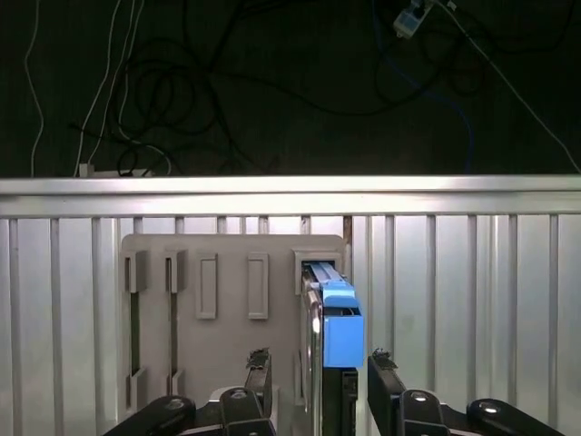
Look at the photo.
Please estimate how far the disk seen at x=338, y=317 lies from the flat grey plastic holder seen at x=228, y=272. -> Approx. 169 mm
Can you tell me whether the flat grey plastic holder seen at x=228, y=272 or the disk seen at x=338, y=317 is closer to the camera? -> The disk
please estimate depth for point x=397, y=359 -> Approx. 343 mm
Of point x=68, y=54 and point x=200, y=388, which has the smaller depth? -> Point x=200, y=388
